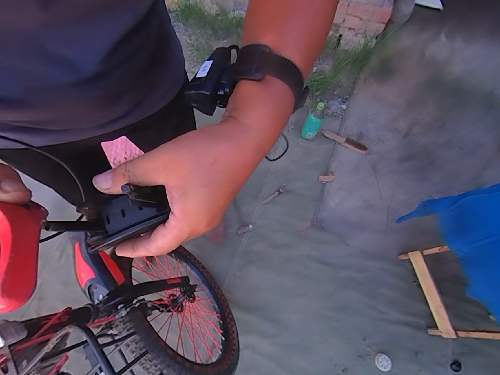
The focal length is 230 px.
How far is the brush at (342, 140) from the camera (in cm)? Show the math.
Opposite edges: (321, 131), (368, 151)
Physical size parallel to the image plane ≈ 27.2 cm
Size in pixels = √((368 - 321)² + (151 - 131)²) = 51 px
Distance = focal length · physical size / size in pixels = 230 · 27.2 / 51 = 122.7 cm
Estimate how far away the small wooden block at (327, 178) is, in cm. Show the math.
Opposite edges: (318, 179), (334, 178)
Physical size parallel to the image plane ≈ 8.1 cm
Size in pixels = √((334 - 318)² + (179 - 178)²) = 16 px
Distance = focal length · physical size / size in pixels = 230 · 8.1 / 16 = 116.4 cm
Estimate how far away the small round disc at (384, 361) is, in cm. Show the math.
Opposite edges: (383, 353), (383, 371)
Physical size parallel to the image plane ≈ 6.5 cm
Size in pixels = 371 - 353 = 18 px
Distance = focal length · physical size / size in pixels = 230 · 6.5 / 18 = 83.1 cm
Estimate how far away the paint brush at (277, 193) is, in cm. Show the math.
Opposite edges: (262, 203), (288, 187)
Physical size parallel to the image plane ≈ 14.7 cm
Size in pixels = √((288 - 262)² + (203 - 187)²) = 31 px
Distance = focal length · physical size / size in pixels = 230 · 14.7 / 31 = 109.1 cm
